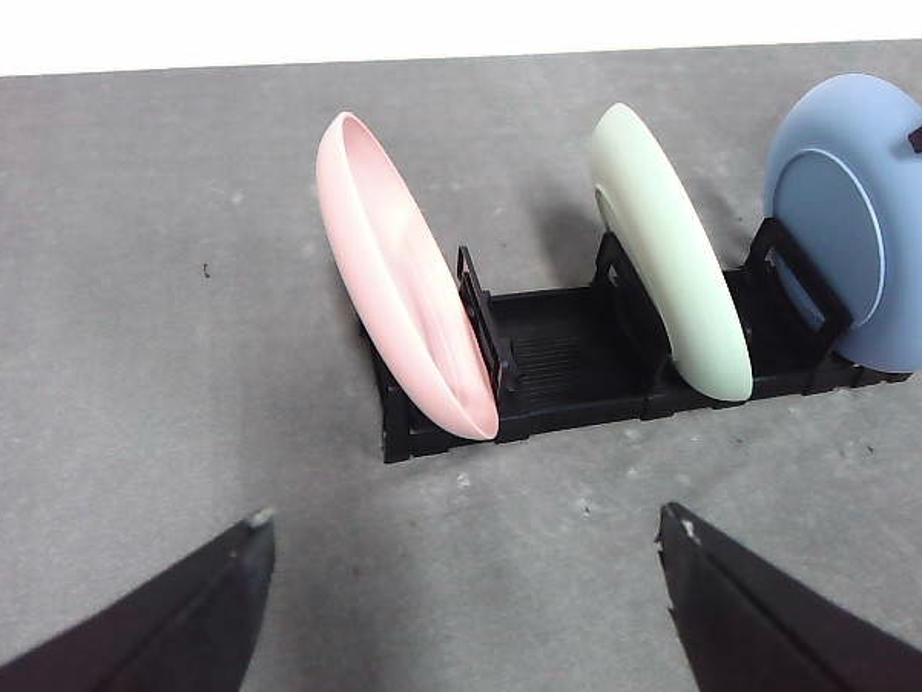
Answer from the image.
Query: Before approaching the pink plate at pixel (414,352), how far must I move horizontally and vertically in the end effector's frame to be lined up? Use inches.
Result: Left: 1.0 inches / down: 1.4 inches.
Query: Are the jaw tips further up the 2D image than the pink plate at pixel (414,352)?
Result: No.
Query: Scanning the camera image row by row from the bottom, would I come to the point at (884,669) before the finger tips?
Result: Yes.
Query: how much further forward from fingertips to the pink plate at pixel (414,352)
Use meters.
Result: 0.189 meters.
